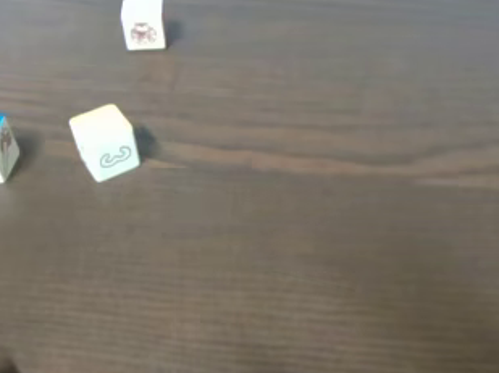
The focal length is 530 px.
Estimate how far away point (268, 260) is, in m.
0.29
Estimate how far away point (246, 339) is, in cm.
25.6
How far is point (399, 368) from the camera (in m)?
0.25
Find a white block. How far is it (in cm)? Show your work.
Pixel: (142, 8)
Endpoints: (121, 23), (163, 23)
Size in the image = 163 - 121 = 42 px
True size ≈ 3.2 cm
Depth = focal length * true size / size in the image = 530 * 3.2 / 42 = 40.4 cm
